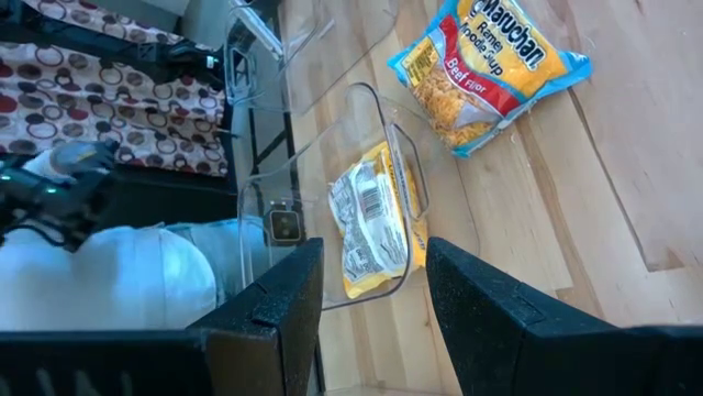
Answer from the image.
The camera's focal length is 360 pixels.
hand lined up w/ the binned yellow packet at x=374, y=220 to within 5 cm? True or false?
False

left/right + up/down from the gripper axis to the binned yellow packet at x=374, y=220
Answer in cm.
1.3 to the right; 8.6 down

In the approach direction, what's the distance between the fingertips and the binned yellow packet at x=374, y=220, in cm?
21.9

